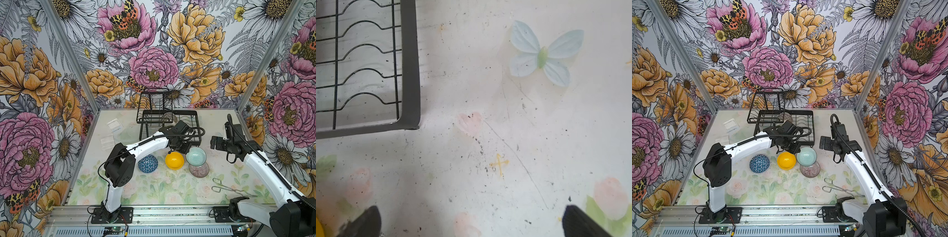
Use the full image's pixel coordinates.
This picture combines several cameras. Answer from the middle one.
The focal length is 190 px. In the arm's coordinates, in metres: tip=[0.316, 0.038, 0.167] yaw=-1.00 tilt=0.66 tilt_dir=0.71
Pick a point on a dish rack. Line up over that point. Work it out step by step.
Dish rack: pixel (410, 48)
Spot straight below the gripper: (483, 173)
Offset right in the picture ≈ -0.088 m
Offset up in the picture ≈ 0.147 m
Picture right, in the arm's axes = (cos(yaw), sin(yaw)) = (cos(-1.00), sin(-1.00)) = (0.540, -0.841)
Picture up, in the arm's axes = (-sin(yaw), cos(yaw)) = (0.841, 0.540)
Move = offset right · picture right + offset up · picture up = -0.088 · (0.540, -0.841) + 0.147 · (0.841, 0.540) = (0.076, 0.153) m
Goal = tip + move = (0.316, 0.038) + (0.076, 0.153) = (0.392, 0.191) m
Length of the move = √(0.076² + 0.153²) = 0.171 m
Lined up before the move (within 0.02 m)? 0.171 ≥ 0.02, so no
